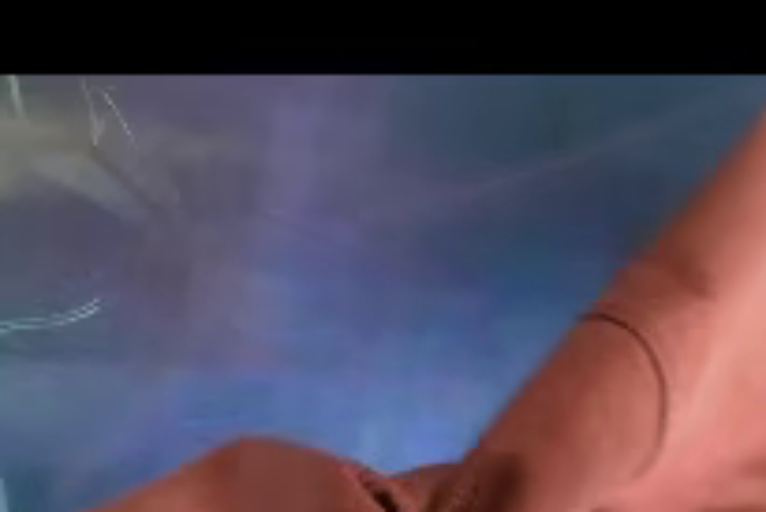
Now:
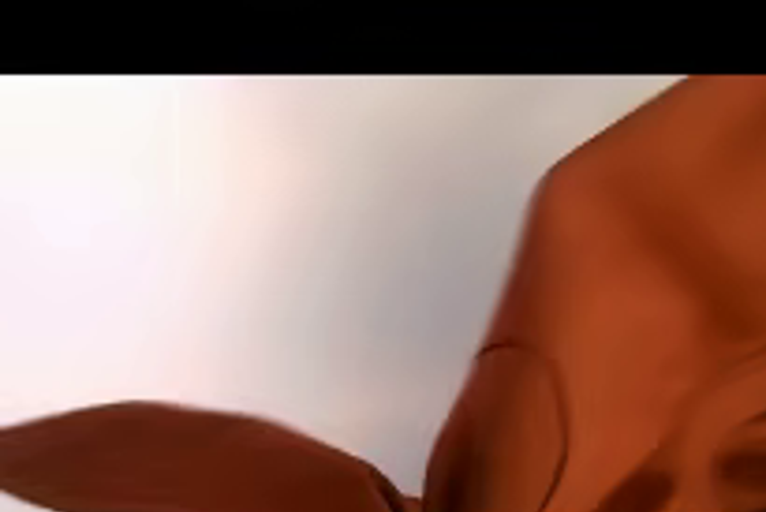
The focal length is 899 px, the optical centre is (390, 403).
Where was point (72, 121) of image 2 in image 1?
out of view
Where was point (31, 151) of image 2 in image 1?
out of view
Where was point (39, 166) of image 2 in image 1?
out of view
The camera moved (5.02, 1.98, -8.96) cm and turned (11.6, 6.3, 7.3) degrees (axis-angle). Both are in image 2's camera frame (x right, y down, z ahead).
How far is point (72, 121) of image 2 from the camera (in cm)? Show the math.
Match in image 1: out of view, so can't triangulate
Estimated depth ~ 28.0 cm
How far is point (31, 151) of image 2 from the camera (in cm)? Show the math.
Match in image 1: out of view, so can't triangulate
Estimated depth ~ 27.7 cm
